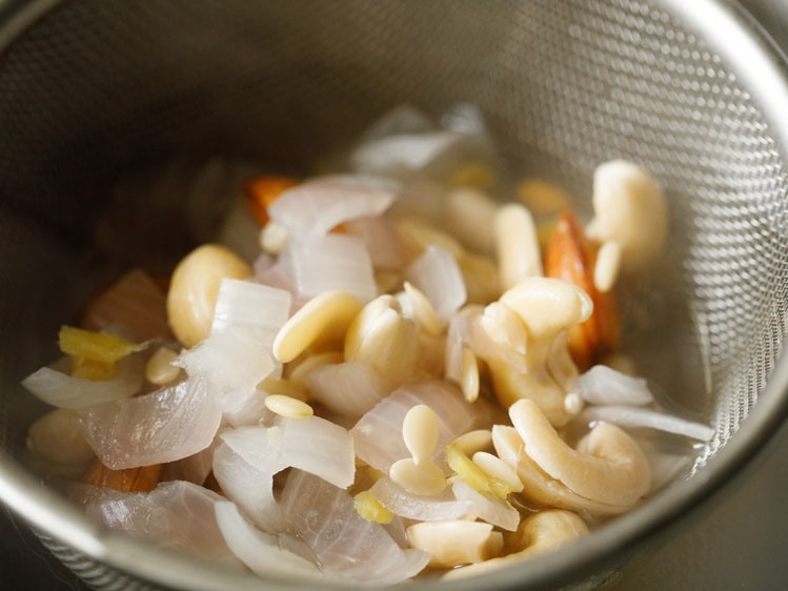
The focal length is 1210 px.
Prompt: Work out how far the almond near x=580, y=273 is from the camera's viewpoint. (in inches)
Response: Along the camera's viewing axis, the almond near x=580, y=273 is 8.2 inches out.

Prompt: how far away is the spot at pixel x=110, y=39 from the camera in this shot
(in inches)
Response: The range from the camera to the spot at pixel x=110, y=39 is 8.8 inches.

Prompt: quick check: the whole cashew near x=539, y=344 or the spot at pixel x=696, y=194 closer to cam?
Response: Looking at the whole cashew near x=539, y=344 and the spot at pixel x=696, y=194, what sits nearer the lens is the whole cashew near x=539, y=344.

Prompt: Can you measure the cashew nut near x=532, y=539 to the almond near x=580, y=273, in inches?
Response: The distance from the cashew nut near x=532, y=539 to the almond near x=580, y=273 is 2.0 inches.

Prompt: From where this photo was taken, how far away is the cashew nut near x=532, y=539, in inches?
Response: The camera sees the cashew nut near x=532, y=539 at a depth of 7.0 inches.

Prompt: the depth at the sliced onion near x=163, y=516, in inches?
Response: From the viewpoint of this photo, the sliced onion near x=163, y=516 is 7.1 inches away.

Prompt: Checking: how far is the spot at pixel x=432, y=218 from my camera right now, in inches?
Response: The depth of the spot at pixel x=432, y=218 is 9.1 inches.

